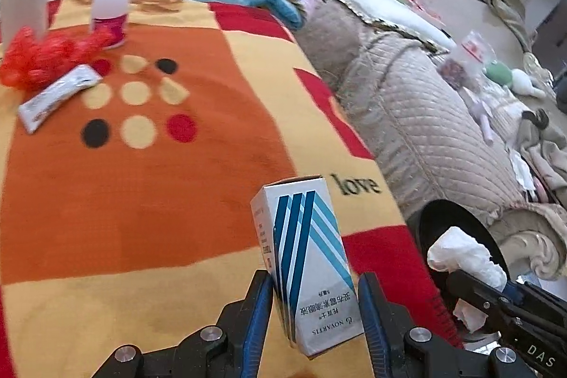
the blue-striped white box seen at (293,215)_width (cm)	3.0
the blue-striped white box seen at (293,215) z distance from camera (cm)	11.2
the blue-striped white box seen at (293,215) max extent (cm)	6.8
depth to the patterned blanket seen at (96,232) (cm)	15.3
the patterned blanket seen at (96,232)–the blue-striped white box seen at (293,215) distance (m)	0.143
